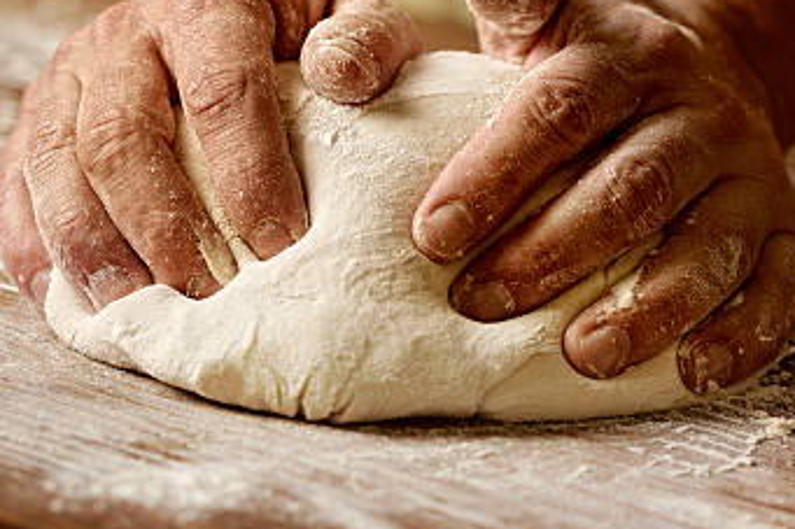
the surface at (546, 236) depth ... 0.709 metres.
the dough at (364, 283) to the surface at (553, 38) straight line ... 0.110 metres.
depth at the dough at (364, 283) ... 0.702 metres.
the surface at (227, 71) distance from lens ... 0.726 metres.
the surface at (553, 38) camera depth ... 0.756 metres.
